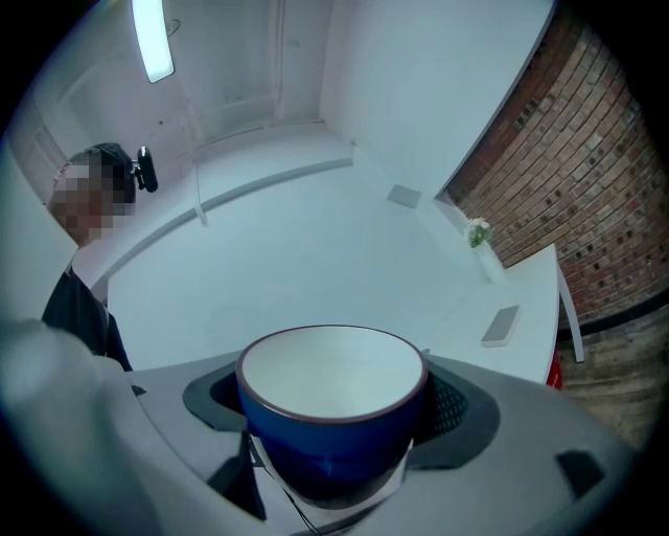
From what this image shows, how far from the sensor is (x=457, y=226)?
839 millimetres

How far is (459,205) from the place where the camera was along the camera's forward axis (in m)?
0.884

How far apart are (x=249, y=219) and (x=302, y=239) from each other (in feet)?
1.110

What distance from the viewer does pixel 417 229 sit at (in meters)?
0.954

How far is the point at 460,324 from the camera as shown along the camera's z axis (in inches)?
26.97

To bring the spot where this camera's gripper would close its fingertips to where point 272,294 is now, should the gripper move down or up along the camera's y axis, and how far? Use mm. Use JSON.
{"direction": "down", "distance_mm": 60}

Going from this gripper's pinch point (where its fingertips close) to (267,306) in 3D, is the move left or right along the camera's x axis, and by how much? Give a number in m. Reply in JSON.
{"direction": "left", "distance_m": 0.289}

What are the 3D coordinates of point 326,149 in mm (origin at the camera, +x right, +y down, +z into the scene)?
(-67, -966, 1100)

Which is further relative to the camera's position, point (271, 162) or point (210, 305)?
point (271, 162)

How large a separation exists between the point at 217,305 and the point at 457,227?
4.527ft

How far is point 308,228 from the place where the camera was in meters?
0.836

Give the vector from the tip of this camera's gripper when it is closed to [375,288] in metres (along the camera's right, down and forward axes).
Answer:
(0.206, 0.040, 0.650)

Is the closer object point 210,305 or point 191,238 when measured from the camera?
point 210,305

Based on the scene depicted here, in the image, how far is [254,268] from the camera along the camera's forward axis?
70.9 centimetres

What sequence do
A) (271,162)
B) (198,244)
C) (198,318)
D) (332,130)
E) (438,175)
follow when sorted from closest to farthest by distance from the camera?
(198,318)
(198,244)
(438,175)
(271,162)
(332,130)

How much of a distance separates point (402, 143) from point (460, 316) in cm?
115.0

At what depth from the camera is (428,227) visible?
0.981 m

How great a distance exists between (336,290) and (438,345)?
0.567 m

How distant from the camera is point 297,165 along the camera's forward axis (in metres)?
0.968

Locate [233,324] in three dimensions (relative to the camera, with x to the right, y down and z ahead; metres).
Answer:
(-0.437, 0.236, 0.599)

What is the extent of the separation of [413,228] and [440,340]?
680 mm

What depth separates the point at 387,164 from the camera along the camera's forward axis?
98.8 centimetres

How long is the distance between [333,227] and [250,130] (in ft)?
4.457

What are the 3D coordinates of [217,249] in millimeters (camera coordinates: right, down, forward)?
(-608, -102, 715)

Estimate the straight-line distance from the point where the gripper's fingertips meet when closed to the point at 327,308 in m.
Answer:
0.595

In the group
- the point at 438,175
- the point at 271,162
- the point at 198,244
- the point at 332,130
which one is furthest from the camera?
the point at 332,130
